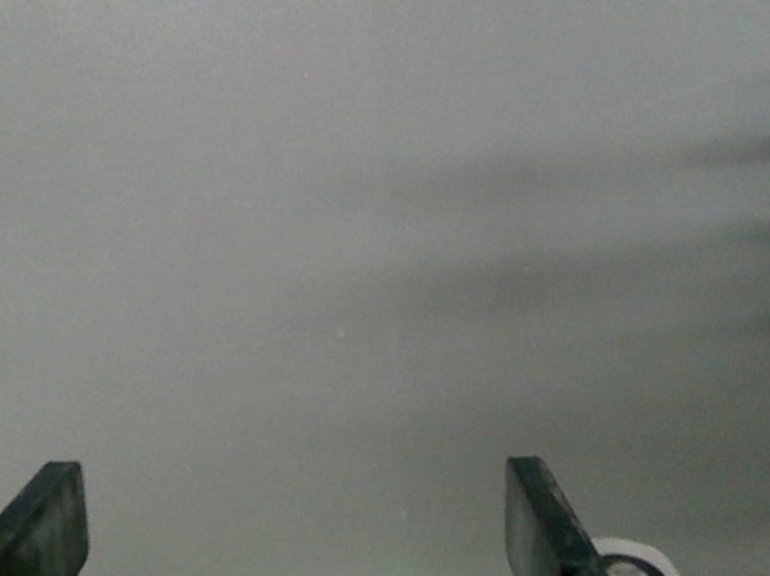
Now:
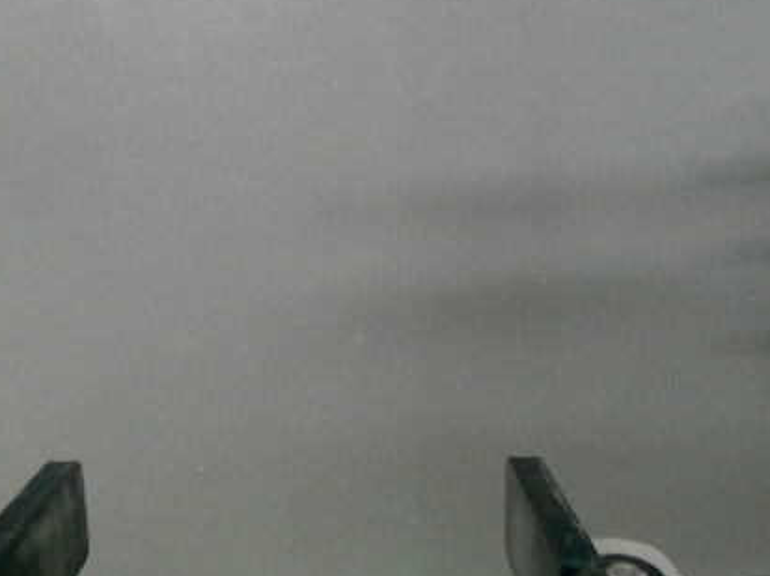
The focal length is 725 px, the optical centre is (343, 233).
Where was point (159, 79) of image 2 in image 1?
[125, 76]
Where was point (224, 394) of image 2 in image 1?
[207, 395]
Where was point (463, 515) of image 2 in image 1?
[455, 509]
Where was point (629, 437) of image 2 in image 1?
[621, 425]
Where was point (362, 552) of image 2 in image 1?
[354, 550]
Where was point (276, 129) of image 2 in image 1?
[248, 123]
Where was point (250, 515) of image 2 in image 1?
[239, 516]
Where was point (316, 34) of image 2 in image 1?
[284, 24]
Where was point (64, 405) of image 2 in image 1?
[45, 411]
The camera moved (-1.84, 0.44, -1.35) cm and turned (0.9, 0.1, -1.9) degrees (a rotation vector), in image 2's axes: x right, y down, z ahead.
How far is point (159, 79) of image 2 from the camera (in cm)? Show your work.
Same point in image 1: (125, 76)
Lens distortion: small
With the camera's turn undone = (125, 76) rotated by (-0.9, -0.1, 1.9) degrees = (129, 81)
Parallax in x = 129 − 159 = -30 px
Pixels from centre = 129 − 343 = -214 px
Depth = (focal length × move right − pixels from centre × move ahead) ÷ parallax = (725 × (-1.84) − (-214) × (-1.35)) ÷ (-30) = (-1334 − 288.9) ÷ (-30) = -1622.9 ÷ (-30) = 54.1 cm
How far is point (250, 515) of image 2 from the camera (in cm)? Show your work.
Same point in image 1: (239, 516)
Lens distortion: small
With the camera's turn undone = (239, 516) rotated by (-0.9, -0.1, 1.9) degrees = (227, 526)
Parallax in x = 227 − 250 = -23 px
Pixels from centre = 227 − 343 = -116 px
Depth = (focal length × move right − pixels from centre × move ahead) ÷ parallax = (725 × (-1.84) − (-116) × (-1.35)) ÷ (-23) = (-1334 − 156.6) ÷ (-23) = -1490.6 ÷ (-23) = 64.8 cm
